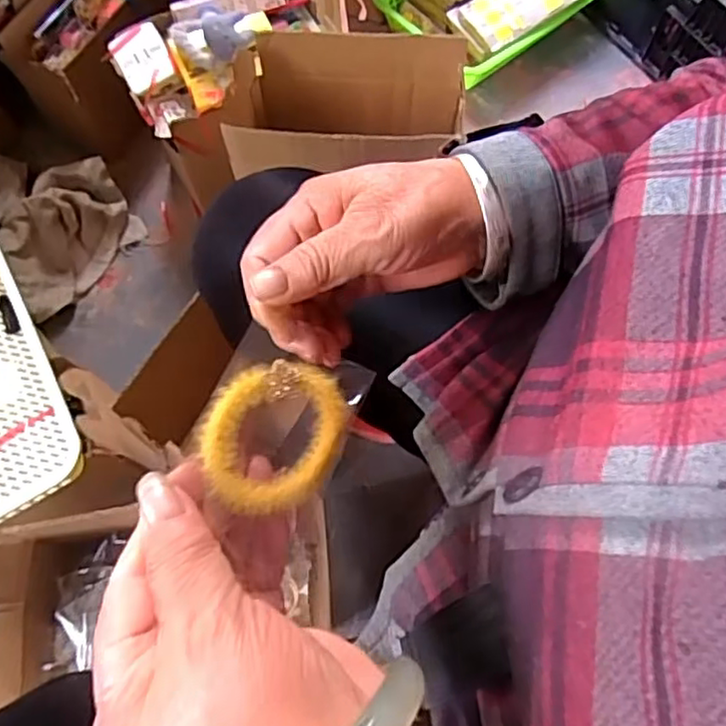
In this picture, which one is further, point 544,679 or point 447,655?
point 447,655

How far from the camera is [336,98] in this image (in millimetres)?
595

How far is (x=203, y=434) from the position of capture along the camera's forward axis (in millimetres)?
256

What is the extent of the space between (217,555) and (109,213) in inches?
29.53

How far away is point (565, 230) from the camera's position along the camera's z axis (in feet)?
0.999

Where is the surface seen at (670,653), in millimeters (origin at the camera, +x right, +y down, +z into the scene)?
(77, 70, 171)

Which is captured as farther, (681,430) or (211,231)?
(211,231)

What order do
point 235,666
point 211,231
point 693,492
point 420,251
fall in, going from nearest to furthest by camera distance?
point 693,492 → point 235,666 → point 420,251 → point 211,231

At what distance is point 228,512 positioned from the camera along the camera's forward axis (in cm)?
25.3

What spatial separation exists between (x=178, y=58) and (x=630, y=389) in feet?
2.108

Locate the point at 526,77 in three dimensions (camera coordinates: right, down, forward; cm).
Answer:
(26.4, -46.3, 96.7)

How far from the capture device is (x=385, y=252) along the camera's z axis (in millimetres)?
271

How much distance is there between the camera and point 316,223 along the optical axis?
0.934 ft

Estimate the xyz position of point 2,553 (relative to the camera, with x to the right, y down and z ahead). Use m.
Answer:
(-0.284, 0.142, 0.581)

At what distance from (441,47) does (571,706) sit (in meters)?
0.504

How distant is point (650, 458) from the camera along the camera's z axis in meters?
0.195

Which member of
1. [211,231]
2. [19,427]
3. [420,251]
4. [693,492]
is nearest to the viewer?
[693,492]

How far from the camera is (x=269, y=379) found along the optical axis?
0.267 meters

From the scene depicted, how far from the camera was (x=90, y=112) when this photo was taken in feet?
2.785

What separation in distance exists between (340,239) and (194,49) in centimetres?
52.8

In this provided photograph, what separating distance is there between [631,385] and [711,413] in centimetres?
3.3

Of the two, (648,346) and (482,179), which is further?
(482,179)

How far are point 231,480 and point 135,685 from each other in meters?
0.066
